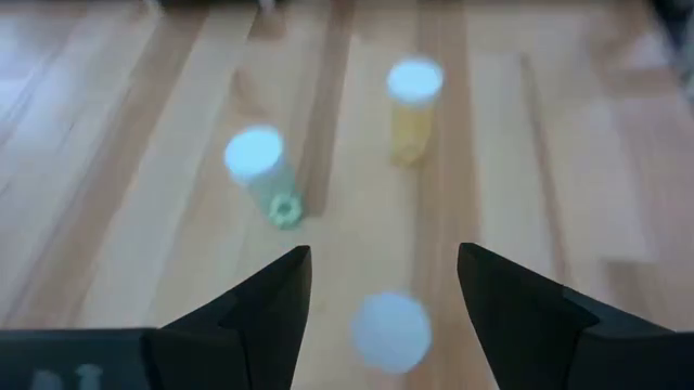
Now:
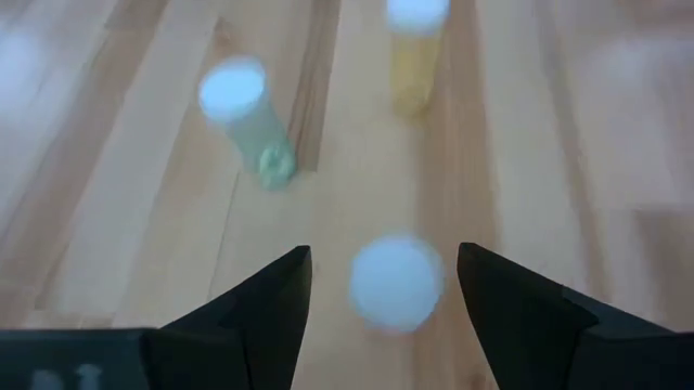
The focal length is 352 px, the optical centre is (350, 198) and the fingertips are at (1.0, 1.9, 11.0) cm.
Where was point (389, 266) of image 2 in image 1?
[384, 317]
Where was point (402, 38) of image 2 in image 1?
[401, 106]
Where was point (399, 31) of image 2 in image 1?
[398, 102]
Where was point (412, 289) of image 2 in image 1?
[405, 337]
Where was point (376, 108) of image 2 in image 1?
[378, 159]
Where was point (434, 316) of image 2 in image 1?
[425, 361]
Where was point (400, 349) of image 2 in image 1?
[395, 386]
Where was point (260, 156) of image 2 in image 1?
[272, 200]
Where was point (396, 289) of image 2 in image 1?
[390, 338]
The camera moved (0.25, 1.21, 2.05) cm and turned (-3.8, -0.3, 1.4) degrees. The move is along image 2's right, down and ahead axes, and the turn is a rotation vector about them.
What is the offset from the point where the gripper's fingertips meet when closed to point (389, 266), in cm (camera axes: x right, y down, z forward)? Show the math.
Same point in image 1: (384, 317)
Lens distortion: small
With the camera's turn undone = (384, 317) rotated by (3.8, 0.3, -1.4) degrees = (388, 291)
Shift in y = 291 - 266 = 25 px
Pixels from centre = 291 - 198 = 93 px
Depth = (focal length × move down - pixels from centre × move ahead) / shift = (352 × 1.21 - 93 × 2.05) / 25 = (425.92 - 190.65) / 25 = 235.27 / 25 = 9.4 cm
Right of the camera = (x - centre x) × depth / focal length = (389 - 350) × 9.4 / 352 = 1.0 cm
Down from the camera = (y - centre y) × depth / focal length = (266 - 198) × 9.4 / 352 = 1.8 cm
From the fingertips = (right, down, depth) - fingertips = (1.0, 1.8, 9.4) - (1.0, 1.9, 11.0) = (0.0, -0.1, -1.6) cm
Between the fingers? yes
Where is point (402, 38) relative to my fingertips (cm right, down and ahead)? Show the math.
Same point in image 1: (401, 106)
Lens distortion: small
With the camera's turn undone = (401, 106) rotated by (3.8, 0.3, -1.4) degrees = (401, 79)
Shift in y = 79 - 38 = 41 px
Pixels from centre = 79 - 198 = -119 px
Depth = (focal length × move down - pixels from centre × move ahead) / shift = (352 × 1.21 - (-119) × 2.05) / 41 = (425.92 - (-243.95)) / 41 = 669.87 / 41 = 16.3 cm
Right of the camera = (x - centre x) × depth / focal length = (402 - 350) × 16.3 / 352 = 2.4 cm
Down from the camera = (y - centre y) × depth / focal length = (38 - 198) × 16.3 / 352 = -7.4 cm
From the fingertips = (right, down, depth) - fingertips = (2.4, -7.4, 16.3) - (1.0, 1.9, 11.0) = (1.4, -9.3, 5.3) cm
Between the fingers? no
